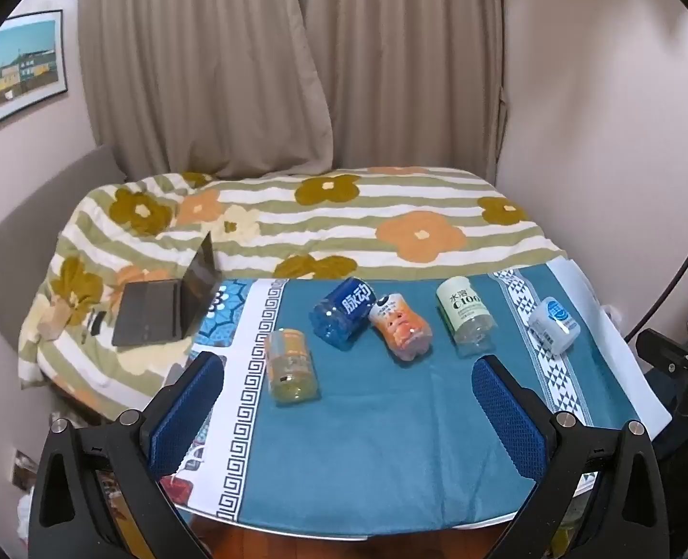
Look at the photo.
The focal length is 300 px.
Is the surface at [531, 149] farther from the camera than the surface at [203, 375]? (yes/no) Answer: yes
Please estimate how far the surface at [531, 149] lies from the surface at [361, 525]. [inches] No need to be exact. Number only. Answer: 56
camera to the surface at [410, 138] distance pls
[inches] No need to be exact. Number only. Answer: 55
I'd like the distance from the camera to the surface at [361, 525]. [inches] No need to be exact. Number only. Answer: 9
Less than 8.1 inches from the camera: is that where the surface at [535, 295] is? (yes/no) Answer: no
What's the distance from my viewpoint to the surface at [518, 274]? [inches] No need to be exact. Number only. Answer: 20
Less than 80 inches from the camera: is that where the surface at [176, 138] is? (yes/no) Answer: yes
